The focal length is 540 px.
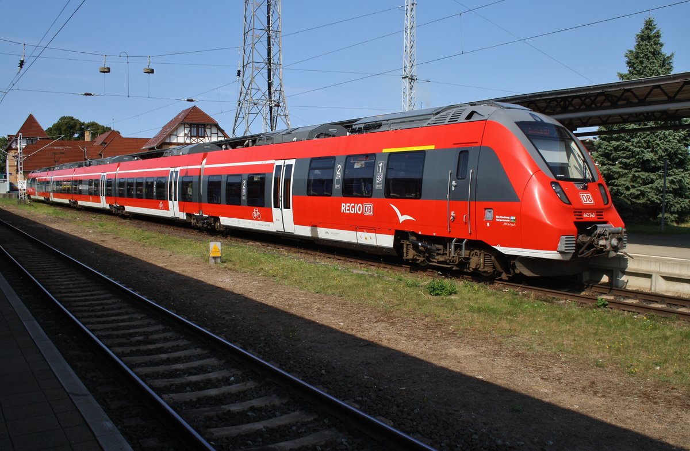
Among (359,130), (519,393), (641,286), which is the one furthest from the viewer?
(359,130)

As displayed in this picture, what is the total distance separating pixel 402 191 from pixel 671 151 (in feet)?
79.6

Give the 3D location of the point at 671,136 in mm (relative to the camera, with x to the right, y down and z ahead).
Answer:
(17937, -4891, 29672)

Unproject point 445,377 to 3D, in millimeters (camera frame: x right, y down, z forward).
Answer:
(1156, 1746, 6195)

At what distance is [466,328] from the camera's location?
8.27 m

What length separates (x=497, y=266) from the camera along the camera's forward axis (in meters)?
10.8

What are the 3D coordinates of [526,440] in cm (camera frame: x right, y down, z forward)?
(156, 185, 464)

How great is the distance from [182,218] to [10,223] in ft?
35.3

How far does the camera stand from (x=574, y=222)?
31.7ft

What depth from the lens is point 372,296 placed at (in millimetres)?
10375

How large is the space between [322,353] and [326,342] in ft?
1.63

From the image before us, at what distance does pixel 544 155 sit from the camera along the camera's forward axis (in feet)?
33.0

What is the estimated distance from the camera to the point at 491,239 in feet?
33.9

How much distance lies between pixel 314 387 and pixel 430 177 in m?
6.84

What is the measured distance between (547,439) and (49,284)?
10.8 metres

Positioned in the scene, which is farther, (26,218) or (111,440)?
(26,218)

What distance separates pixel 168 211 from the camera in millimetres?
24766

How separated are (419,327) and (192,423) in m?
4.24

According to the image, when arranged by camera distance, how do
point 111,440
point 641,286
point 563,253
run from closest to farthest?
1. point 111,440
2. point 563,253
3. point 641,286

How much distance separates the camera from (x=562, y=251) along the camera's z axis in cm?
946

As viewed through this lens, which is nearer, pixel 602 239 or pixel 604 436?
pixel 604 436

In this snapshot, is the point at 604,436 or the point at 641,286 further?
the point at 641,286

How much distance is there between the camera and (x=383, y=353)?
278 inches
